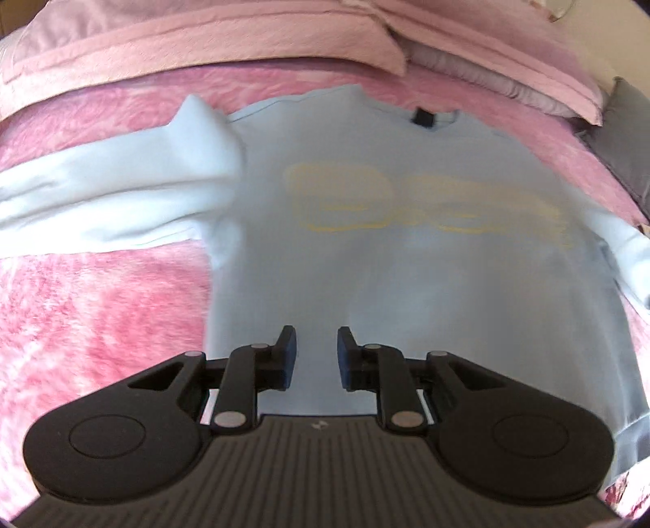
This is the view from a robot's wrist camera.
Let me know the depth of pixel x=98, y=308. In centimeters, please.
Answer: 18.3 cm.
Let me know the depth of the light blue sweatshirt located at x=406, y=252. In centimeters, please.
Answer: 25.3 cm.
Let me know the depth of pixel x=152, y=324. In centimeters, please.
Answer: 18.7 cm.
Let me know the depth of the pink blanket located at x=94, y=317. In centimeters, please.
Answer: 17.9 cm.
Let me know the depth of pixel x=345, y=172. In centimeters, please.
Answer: 30.0 cm.
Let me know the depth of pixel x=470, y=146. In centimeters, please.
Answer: 38.1 cm.
